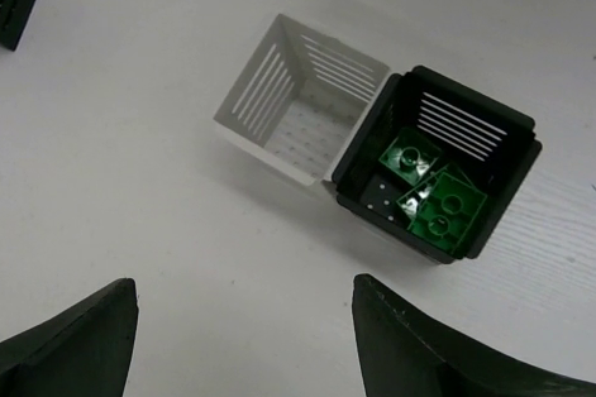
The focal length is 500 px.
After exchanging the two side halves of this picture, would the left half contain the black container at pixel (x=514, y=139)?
Yes
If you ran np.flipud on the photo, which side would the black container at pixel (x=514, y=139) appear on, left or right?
Right
